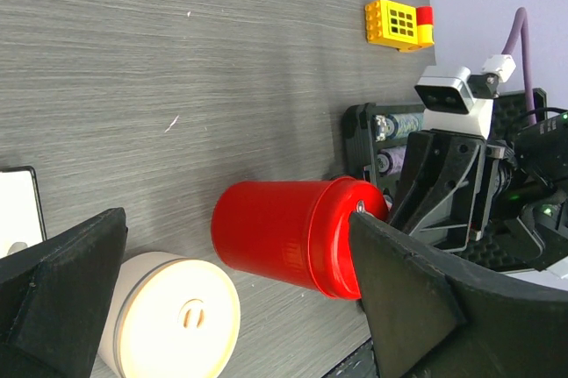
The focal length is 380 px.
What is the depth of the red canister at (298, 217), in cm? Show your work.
Real size ~ 9.8 cm
Endpoints: (280, 281), (309, 181)
Size in pixels = sqrt((309 - 280)**2 + (281 - 181)**2) = 104 px
Depth = focal length * real size / size in pixels = 380 * 9.8 / 104 = 35.8 cm
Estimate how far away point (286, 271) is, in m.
0.343
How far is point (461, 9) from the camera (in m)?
0.792
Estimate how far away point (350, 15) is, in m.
0.611
